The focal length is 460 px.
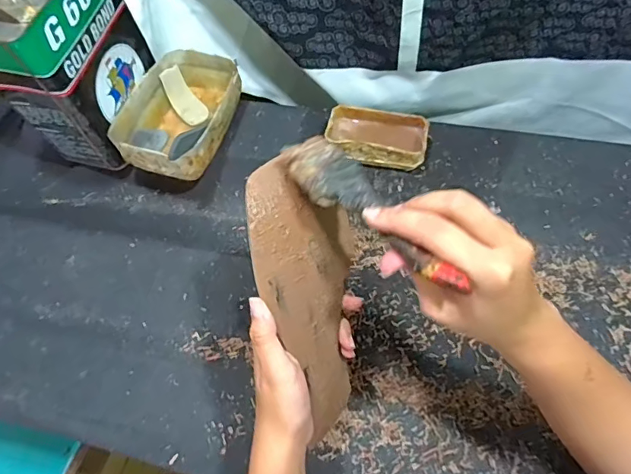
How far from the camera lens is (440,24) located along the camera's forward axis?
650mm

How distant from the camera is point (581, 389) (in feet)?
1.03

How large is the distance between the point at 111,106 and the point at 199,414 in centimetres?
37.8

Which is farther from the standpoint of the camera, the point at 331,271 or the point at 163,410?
the point at 163,410

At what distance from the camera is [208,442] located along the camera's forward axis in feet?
1.55

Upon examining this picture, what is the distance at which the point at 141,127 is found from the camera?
628 mm

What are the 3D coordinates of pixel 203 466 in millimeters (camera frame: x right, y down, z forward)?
(-107, 215, 466)

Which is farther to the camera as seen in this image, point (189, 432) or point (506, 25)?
point (506, 25)

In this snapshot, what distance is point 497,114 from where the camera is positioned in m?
0.85

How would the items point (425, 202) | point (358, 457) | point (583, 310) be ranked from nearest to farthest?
point (425, 202) → point (358, 457) → point (583, 310)

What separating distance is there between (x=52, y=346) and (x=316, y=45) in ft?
1.82

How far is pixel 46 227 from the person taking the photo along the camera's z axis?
24.30 inches

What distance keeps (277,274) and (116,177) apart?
0.45 metres

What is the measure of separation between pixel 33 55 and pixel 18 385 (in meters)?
0.34

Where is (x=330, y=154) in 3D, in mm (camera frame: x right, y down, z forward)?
(10, -59, 319)

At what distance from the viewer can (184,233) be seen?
59.9 cm

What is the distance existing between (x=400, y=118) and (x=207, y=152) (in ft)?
0.84

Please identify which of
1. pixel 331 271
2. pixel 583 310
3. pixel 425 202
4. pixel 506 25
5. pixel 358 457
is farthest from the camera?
pixel 506 25

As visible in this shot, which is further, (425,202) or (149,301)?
(149,301)

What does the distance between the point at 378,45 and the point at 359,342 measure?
462 millimetres

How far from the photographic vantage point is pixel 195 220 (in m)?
0.62

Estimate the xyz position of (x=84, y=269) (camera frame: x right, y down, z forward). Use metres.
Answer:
(-0.282, 0.037, 0.569)

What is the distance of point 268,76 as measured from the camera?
0.89m
